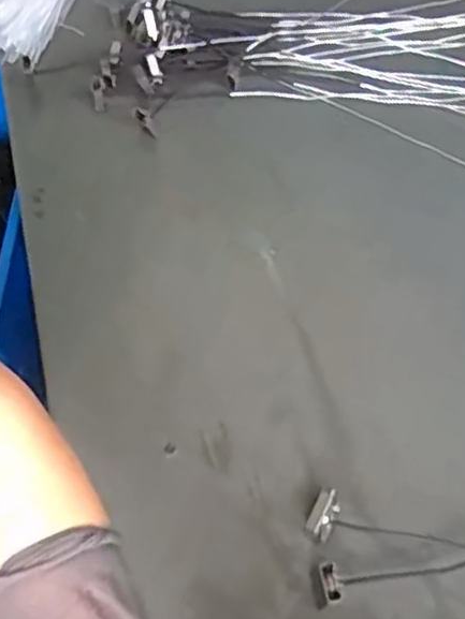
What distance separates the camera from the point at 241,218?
29.57 inches

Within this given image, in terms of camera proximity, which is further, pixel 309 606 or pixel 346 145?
pixel 346 145

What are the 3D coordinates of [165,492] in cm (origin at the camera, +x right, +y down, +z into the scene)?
(-5.5, 14.9, 59.6)

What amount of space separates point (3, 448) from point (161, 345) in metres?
0.304

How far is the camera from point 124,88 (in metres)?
0.812

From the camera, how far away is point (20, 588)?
38.2 cm

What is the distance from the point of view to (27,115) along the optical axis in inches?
32.62

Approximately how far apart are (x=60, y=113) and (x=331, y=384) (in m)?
0.459

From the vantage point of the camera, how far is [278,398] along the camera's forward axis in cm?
63.3

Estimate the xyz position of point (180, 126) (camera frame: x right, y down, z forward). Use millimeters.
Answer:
(-60, -215, 801)

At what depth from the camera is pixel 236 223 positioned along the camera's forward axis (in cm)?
74.4

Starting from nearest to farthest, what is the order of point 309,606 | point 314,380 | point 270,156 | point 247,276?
point 309,606 → point 314,380 → point 247,276 → point 270,156

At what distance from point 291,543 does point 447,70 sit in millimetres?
590

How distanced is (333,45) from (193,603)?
0.654m

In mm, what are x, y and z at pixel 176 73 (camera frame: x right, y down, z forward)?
(-69, -293, 844)

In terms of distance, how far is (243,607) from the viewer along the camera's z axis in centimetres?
55.5

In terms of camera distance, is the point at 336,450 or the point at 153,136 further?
the point at 153,136

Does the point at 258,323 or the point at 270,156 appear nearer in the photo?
the point at 258,323

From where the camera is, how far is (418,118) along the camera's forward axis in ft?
2.654

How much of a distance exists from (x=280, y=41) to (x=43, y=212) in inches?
14.26

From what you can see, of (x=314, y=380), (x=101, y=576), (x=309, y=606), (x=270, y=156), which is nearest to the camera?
(x=101, y=576)

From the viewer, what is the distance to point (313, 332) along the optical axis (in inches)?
26.35

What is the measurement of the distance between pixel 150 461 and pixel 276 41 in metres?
0.530
